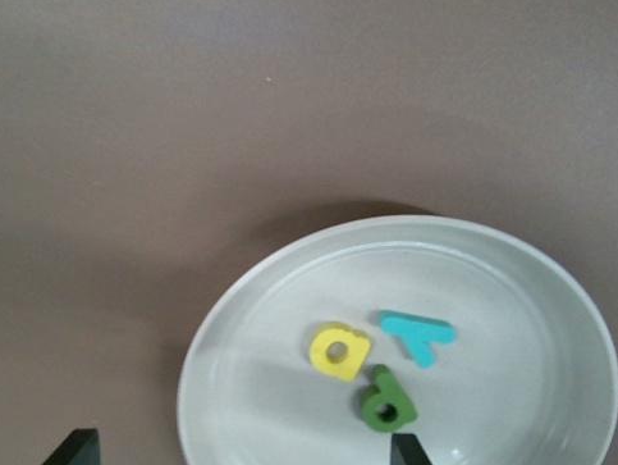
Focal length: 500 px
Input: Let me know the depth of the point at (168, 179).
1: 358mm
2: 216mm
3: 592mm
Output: 2
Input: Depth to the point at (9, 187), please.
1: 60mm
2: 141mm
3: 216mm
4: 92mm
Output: 3
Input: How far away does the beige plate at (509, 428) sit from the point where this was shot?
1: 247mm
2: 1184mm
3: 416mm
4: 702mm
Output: 1
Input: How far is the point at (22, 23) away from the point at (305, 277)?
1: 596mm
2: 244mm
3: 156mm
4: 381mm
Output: 3
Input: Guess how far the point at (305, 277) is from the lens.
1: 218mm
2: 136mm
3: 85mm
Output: 1
